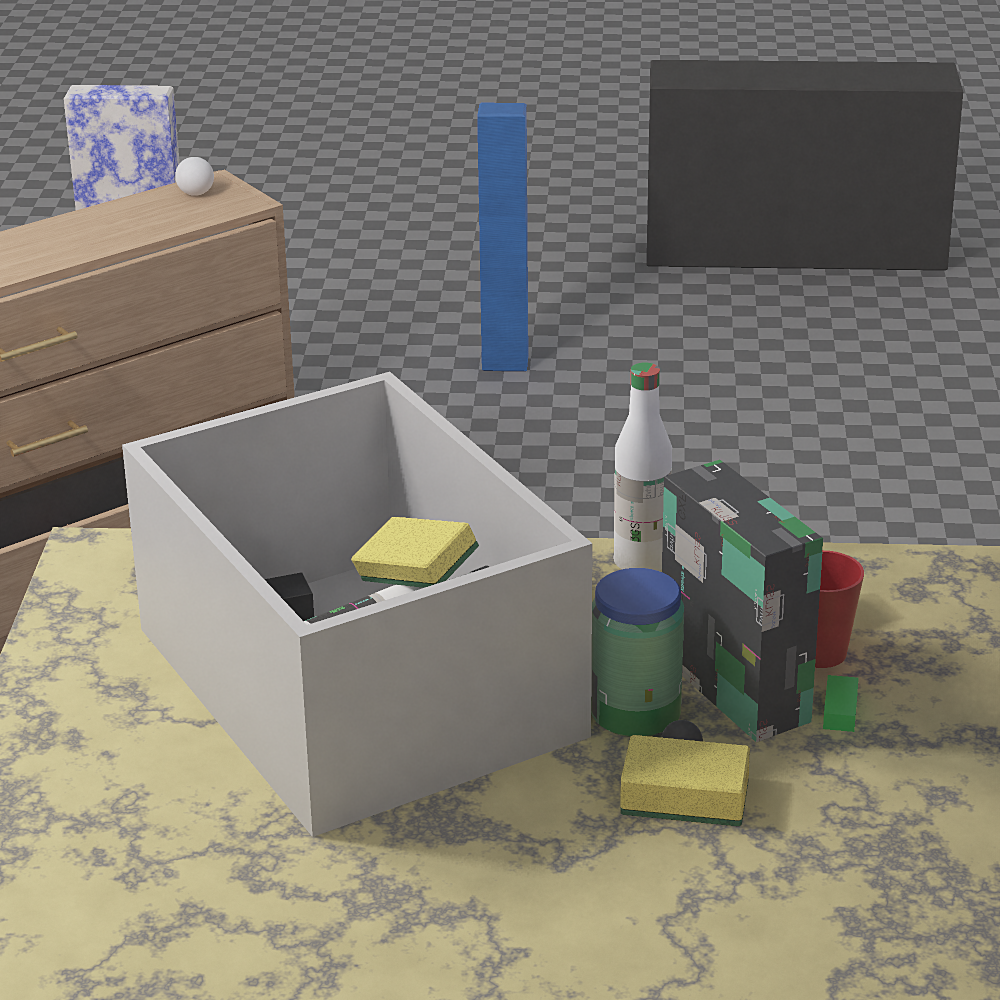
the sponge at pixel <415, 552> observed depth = 2.33 metres.
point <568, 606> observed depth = 2.29 metres.
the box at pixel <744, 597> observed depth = 2.32 metres.
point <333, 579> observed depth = 2.63 metres.
